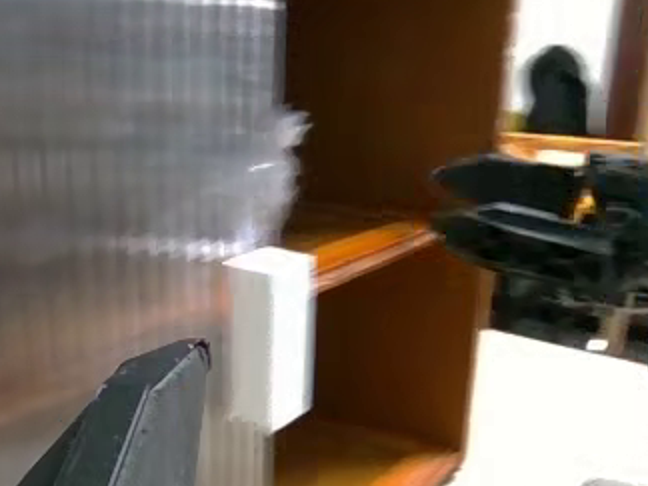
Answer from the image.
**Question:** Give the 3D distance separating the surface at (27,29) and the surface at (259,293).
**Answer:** 10.3 centimetres

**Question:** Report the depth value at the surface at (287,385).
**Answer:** 26.2 centimetres

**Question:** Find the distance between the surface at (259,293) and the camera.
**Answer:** 24.8 centimetres

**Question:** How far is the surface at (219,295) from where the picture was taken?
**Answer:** 24.4 centimetres

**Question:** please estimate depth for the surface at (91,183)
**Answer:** 19.8 centimetres

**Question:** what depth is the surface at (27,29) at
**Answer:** 17.7 centimetres

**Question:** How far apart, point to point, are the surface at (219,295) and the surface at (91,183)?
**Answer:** 6.1 centimetres

